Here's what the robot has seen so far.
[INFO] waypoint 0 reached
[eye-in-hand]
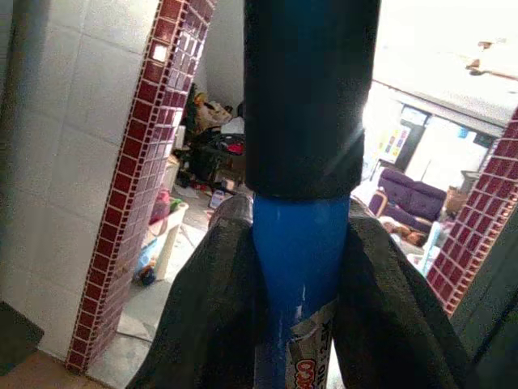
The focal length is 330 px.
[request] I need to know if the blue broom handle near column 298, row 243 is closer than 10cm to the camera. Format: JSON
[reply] {"answer": true}
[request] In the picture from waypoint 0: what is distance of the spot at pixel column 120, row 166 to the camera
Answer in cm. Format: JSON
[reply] {"answer_cm": 85.2}
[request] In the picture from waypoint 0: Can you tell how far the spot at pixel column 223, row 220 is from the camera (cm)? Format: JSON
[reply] {"answer_cm": 7.7}
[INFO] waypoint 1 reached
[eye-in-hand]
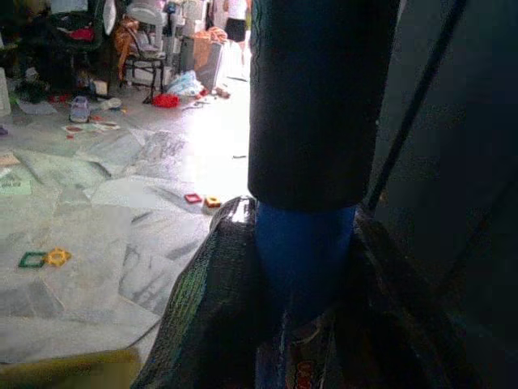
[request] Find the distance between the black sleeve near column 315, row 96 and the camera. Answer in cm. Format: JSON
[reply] {"answer_cm": 5.6}
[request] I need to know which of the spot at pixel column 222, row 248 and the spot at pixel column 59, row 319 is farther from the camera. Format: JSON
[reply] {"answer": "spot at pixel column 59, row 319"}
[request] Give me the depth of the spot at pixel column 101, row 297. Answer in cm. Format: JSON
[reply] {"answer_cm": 103.5}
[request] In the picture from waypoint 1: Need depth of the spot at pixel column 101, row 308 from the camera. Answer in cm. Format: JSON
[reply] {"answer_cm": 100.1}
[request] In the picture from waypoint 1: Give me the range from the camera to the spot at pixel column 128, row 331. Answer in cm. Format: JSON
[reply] {"answer_cm": 95.1}
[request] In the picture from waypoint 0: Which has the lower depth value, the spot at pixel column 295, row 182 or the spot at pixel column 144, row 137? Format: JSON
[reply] {"answer": "spot at pixel column 295, row 182"}
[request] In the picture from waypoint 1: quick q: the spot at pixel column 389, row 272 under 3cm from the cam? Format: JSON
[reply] {"answer": false}
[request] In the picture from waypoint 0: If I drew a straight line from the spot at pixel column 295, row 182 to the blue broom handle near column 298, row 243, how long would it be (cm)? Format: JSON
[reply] {"answer_cm": 1.3}
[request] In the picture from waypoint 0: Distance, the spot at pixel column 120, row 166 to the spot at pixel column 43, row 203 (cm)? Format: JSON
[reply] {"answer_cm": 26.7}
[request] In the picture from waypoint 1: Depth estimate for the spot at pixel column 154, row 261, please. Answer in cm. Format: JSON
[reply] {"answer_cm": 121.3}
